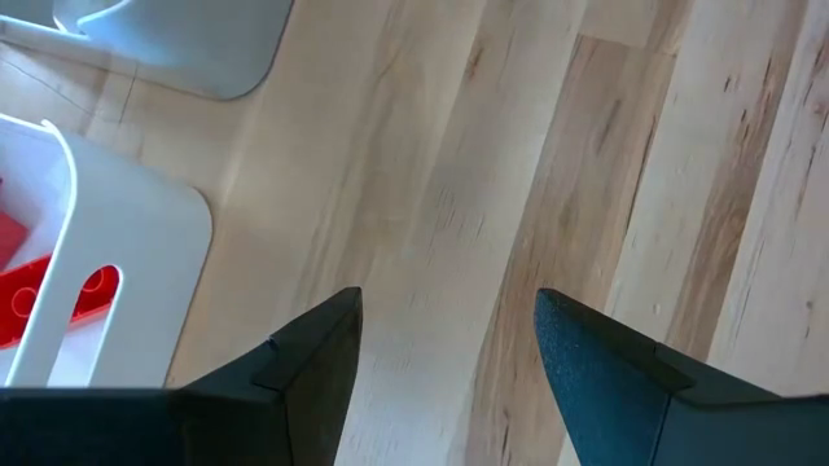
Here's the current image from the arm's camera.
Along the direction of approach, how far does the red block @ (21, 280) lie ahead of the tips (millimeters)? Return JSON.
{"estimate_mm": 66}

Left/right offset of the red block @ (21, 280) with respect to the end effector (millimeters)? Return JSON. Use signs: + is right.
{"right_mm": -183}

